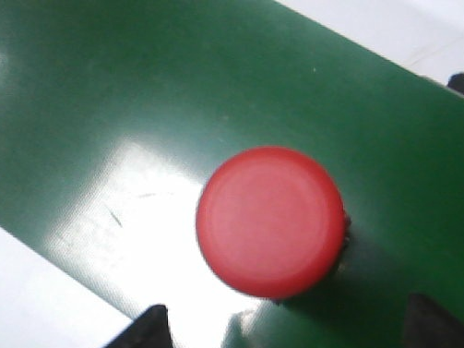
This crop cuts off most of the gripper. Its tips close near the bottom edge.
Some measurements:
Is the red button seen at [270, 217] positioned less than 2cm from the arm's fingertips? No
